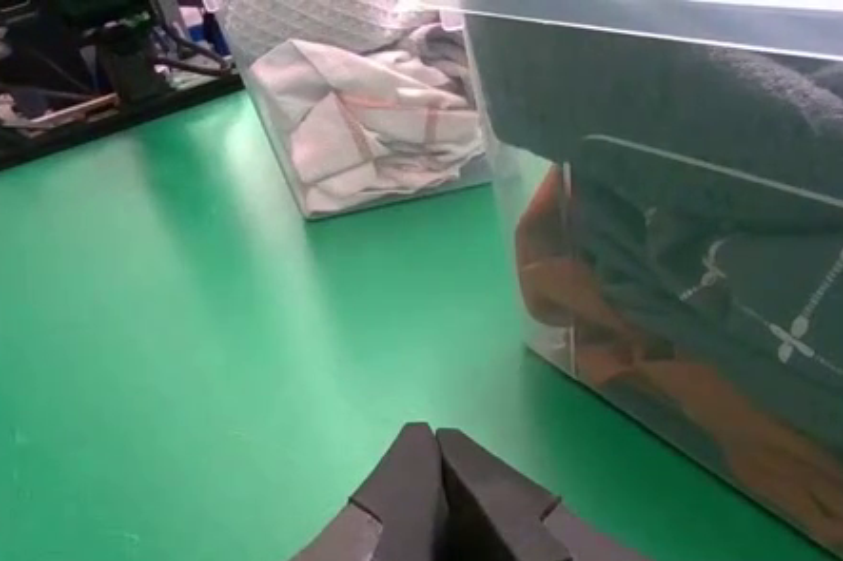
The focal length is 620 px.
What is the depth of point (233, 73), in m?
0.695
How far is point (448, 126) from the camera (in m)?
0.370
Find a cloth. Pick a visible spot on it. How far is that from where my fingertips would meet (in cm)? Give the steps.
Where the fingertips would meet: pixel (434, 449), depth ≈ 10.9 cm
Cloth: pixel (373, 122), depth ≈ 36.4 cm
Ahead = object depth - fingertip depth = 36.4 - 10.9 = 25.5 cm
Right of the fingertips ≈ -1.1 cm
Down from the fingertips ≈ -15.0 cm
Total distance = sqrt(ahead^2 + right^2 + down^2) = sqrt(25.5^2 + (-1.1)^2 + (-15.0)^2) = 29.6 cm
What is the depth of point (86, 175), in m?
0.590
